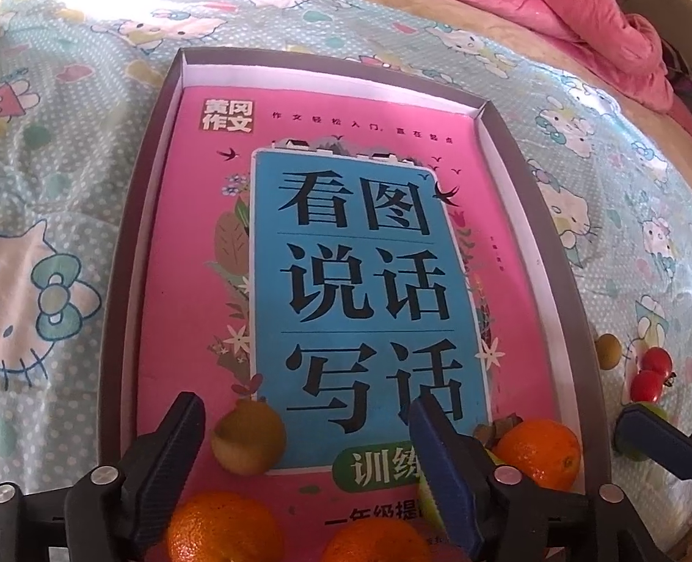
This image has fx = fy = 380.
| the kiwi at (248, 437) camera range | 122 mm |
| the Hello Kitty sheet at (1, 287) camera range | 126 mm |
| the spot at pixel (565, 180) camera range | 309 mm |
